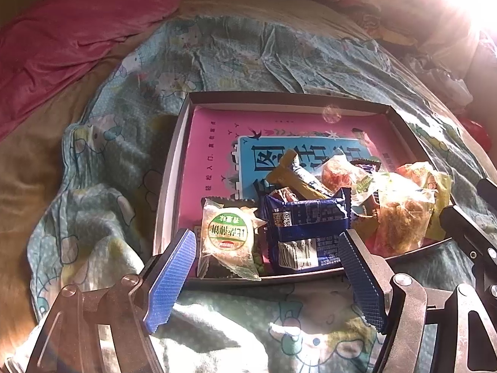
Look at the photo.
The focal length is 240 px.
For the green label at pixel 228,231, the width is 1.0 inches.
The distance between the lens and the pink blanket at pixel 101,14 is 15.5 inches.
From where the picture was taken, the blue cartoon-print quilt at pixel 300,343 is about 5.4 inches away.
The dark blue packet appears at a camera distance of 6.4 inches.
